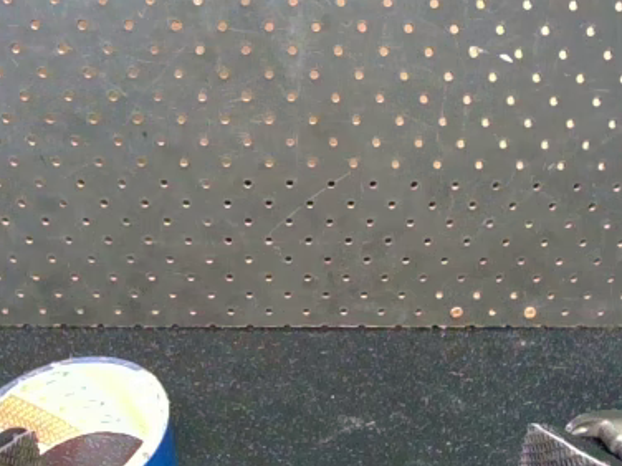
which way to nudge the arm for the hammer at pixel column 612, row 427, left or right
right

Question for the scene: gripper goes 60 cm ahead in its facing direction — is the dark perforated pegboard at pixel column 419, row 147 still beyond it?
no

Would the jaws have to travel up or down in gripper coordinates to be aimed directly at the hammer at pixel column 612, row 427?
down

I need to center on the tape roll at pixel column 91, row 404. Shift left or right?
left

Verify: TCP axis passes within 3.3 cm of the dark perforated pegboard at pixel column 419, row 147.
no

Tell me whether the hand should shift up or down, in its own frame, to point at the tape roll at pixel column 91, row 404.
down

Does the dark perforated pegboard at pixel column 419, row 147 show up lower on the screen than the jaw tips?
no

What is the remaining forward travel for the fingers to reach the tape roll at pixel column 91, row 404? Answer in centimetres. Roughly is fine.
about 14 cm

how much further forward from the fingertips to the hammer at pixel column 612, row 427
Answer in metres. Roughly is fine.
about 0.13 m

